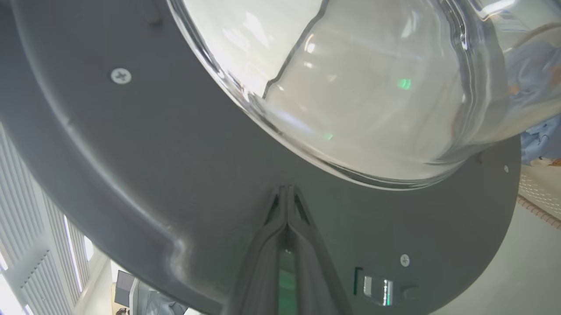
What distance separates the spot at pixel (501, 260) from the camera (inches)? 14.8 inches
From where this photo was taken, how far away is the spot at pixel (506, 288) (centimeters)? 35.6 centimeters
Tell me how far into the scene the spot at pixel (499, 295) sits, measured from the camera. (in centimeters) 36.2 centimeters
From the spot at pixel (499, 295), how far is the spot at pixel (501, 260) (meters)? 0.064 meters
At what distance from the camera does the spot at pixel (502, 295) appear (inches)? 14.1 inches
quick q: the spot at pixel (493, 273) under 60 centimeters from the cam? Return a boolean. True
